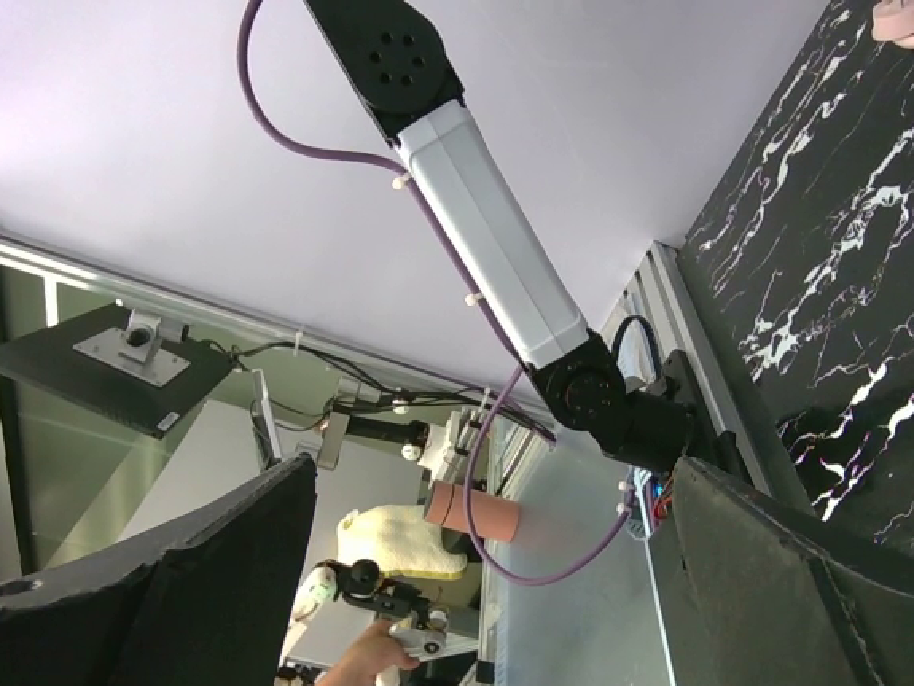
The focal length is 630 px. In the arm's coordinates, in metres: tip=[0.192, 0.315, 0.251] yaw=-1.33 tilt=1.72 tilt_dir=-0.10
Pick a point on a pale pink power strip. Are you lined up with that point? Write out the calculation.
Pale pink power strip: pixel (902, 23)
Where the gripper would land if lowered straight down: right of the picture
Error right in the picture ≈ 0.197 m (as if seen from straight overhead; perspective puts the point's pixel left of the landing spot)
Error up in the picture ≈ 0.331 m
Picture right, in the arm's axes = (cos(yaw), sin(yaw)) = (cos(-1.33), sin(-1.33)) = (0.238, -0.971)
Picture up, in the arm's axes = (-sin(yaw), cos(yaw)) = (0.971, 0.238)
Move = error right × picture right + error up × picture up = 0.197 × (0.238, -0.971) + 0.331 × (0.971, 0.238) = (0.368, -0.113) m
Target = tip + move = (0.192, 0.315) + (0.368, -0.113) = (0.560, 0.202) m
Distance to move = √(0.368² + (-0.113)²) = 0.385 m
Lined up (within 0.02 m)? 0.385 ≥ 0.02, so no
